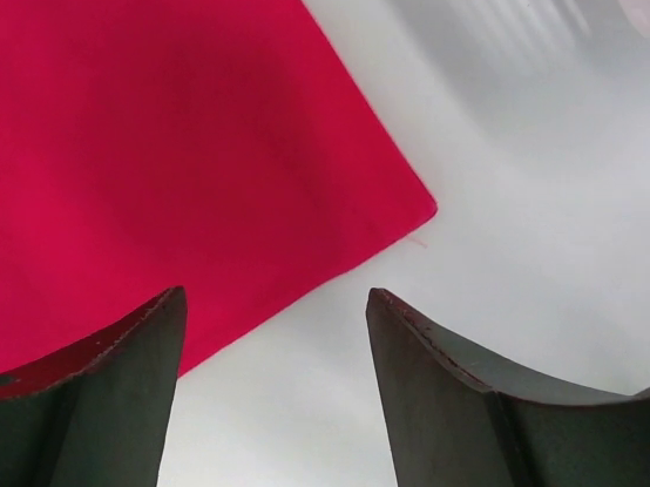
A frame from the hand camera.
Prompt: The cloth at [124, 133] sideways from the fingers: how far?
[A] 2 inches to the left
[B] 2 inches to the right
Response: A

Prompt: If the end effector travels 5 inches straight along where it's pointed, does it stop short of the cloth?
[A] No
[B] Yes
Response: A

